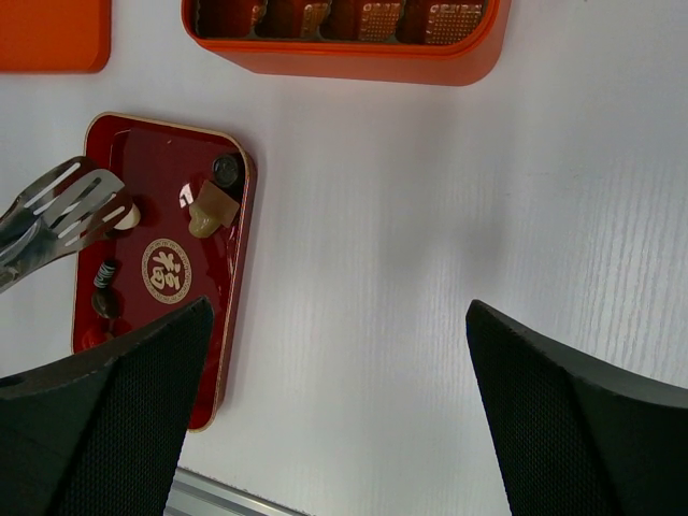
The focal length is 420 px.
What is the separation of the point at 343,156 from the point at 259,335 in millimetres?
152

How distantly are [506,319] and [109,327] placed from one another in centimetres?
38.4

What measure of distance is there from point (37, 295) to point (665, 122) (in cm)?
54.5

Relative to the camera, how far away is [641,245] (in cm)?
22.5

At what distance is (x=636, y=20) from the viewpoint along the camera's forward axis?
0.704ft

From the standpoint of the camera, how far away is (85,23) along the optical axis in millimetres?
360

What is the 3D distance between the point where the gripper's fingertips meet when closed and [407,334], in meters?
0.144

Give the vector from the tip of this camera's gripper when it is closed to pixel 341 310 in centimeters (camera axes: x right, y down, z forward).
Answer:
(0.0, 1.9, 15.0)

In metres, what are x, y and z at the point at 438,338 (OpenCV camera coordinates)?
(0.060, 0.052, 0.274)

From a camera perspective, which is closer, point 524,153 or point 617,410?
point 617,410

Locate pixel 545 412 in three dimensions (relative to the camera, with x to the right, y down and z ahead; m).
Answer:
(0.044, 0.034, 0.092)

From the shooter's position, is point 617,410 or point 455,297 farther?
point 455,297

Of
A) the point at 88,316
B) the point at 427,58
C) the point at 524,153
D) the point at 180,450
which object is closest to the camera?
the point at 180,450

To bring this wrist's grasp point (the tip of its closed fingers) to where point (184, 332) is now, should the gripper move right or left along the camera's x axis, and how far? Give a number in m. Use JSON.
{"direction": "left", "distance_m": 0.045}

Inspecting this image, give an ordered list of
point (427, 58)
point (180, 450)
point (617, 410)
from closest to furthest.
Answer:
point (617, 410), point (180, 450), point (427, 58)

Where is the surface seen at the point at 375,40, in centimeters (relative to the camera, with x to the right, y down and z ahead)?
(1.9, -13.6, 26.2)

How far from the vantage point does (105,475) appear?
3.32 inches

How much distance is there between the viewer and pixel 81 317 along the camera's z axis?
384mm

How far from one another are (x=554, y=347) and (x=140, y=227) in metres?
0.351

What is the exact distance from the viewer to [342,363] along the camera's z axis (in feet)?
0.997

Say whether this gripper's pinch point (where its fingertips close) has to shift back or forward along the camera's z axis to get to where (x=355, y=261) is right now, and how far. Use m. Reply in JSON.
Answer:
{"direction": "forward", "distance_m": 0.142}

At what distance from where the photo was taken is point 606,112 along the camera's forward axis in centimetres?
22.4

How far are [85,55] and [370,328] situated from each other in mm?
340

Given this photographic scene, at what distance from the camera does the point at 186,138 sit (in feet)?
1.096

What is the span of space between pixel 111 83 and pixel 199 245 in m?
0.166

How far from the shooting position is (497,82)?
243mm
